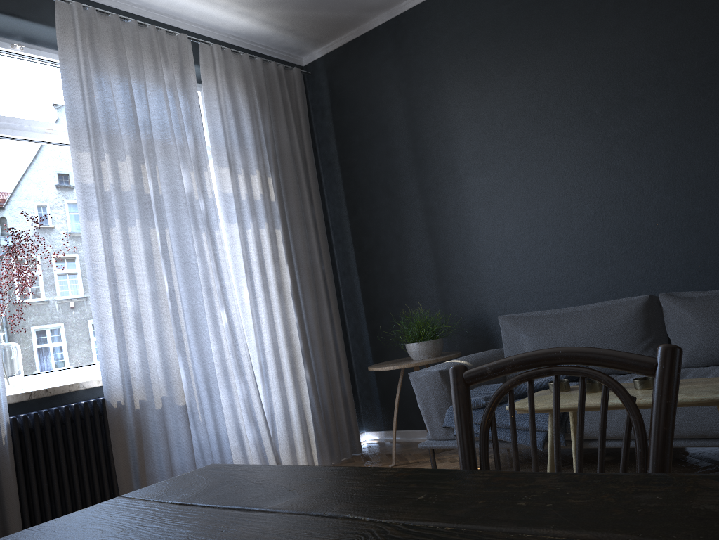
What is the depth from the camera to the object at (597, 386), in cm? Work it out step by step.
Edge pixels: (548, 385), (653, 384)
Real size across the view: about 34.8 cm
Apparent size = sqrt((653 - 548)^2 + (385 - 384)^2) = 105 px
Focal length: about 620 px
Depth = focal length * real size / apparent size = 620 * 34.8 / 105 = 205.5 cm
